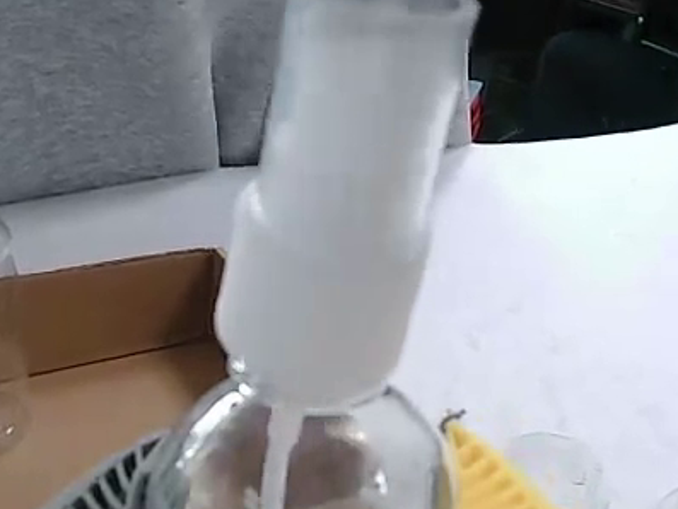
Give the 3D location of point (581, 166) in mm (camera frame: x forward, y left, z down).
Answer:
(680, -205, -74)

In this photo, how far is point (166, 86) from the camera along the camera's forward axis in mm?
547

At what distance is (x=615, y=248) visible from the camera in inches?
22.01

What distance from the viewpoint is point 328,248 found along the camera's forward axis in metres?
0.09

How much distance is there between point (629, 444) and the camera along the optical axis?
38.8 cm

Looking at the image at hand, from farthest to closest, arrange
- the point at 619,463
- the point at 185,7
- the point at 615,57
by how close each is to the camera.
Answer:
the point at 615,57, the point at 185,7, the point at 619,463

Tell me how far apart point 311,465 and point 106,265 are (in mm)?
318

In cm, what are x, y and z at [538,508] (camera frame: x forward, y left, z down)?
(10.2, -2.6, 3.3)

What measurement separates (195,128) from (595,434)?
352 mm

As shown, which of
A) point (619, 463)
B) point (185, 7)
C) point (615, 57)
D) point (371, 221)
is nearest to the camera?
point (371, 221)

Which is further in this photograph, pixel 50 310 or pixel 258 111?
pixel 258 111

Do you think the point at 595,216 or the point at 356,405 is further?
the point at 595,216

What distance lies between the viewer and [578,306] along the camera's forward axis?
0.49m

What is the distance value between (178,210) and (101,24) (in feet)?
0.45

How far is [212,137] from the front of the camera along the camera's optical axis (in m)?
0.59

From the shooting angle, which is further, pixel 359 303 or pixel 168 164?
pixel 168 164

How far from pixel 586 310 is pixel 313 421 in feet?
1.37

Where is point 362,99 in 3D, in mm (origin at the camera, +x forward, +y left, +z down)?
(83, -2, -16)

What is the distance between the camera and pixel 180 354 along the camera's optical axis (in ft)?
1.41

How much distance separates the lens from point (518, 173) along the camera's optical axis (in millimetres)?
661

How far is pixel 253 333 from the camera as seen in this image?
0.10m

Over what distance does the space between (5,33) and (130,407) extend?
256 mm
